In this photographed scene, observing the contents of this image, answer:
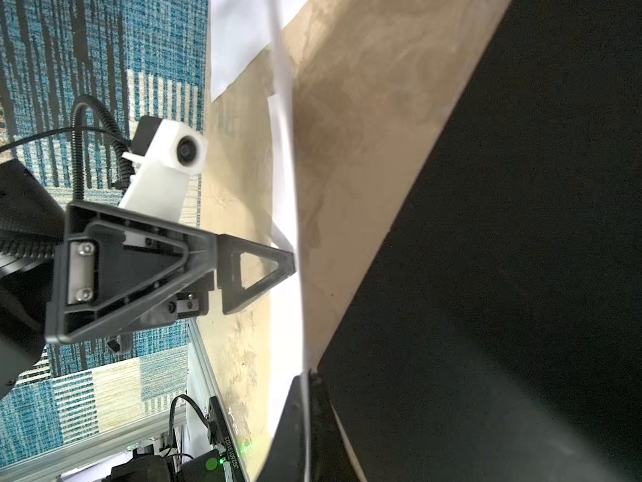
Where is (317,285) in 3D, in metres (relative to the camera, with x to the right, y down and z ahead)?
(-0.003, 0.030, 0.196)

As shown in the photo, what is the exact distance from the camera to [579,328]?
86 mm

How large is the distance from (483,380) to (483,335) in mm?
16

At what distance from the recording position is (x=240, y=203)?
0.311 meters

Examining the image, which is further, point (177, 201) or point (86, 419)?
point (86, 419)

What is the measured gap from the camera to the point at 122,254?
0.145m

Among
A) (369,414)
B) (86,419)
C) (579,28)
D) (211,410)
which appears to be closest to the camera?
(579,28)

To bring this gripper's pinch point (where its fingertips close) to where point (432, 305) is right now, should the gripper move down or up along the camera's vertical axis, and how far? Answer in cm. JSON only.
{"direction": "up", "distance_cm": 2.3}

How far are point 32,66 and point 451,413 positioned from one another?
0.573m

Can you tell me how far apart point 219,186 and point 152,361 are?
0.475 metres

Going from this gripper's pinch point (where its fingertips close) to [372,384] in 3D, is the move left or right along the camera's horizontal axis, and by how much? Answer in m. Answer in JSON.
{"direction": "right", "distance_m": 0.035}

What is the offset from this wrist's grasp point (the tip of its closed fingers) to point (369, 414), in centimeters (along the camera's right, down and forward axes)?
(3.3, 4.4, 6.4)

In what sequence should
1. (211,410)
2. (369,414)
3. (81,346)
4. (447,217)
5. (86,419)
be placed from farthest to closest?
1. (86,419)
2. (81,346)
3. (211,410)
4. (369,414)
5. (447,217)

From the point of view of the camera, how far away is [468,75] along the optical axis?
0.351 ft

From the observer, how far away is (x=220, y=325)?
0.408m

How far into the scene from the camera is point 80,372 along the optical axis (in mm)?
524

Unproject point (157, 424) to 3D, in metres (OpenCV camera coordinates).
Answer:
(-0.409, 0.427, 0.657)

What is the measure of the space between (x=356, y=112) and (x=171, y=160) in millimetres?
137

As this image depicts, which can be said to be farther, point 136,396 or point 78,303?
point 136,396

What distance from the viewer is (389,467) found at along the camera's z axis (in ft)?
0.489

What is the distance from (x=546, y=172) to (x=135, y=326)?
0.690ft

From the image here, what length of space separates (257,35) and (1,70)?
1.197 feet

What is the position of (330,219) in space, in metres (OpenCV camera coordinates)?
(0.005, -0.013, 0.180)

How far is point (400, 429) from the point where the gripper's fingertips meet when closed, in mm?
77

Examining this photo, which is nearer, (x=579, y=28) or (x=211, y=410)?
(x=579, y=28)

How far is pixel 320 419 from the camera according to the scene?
0.239 feet

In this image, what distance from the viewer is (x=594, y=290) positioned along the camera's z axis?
8.2cm
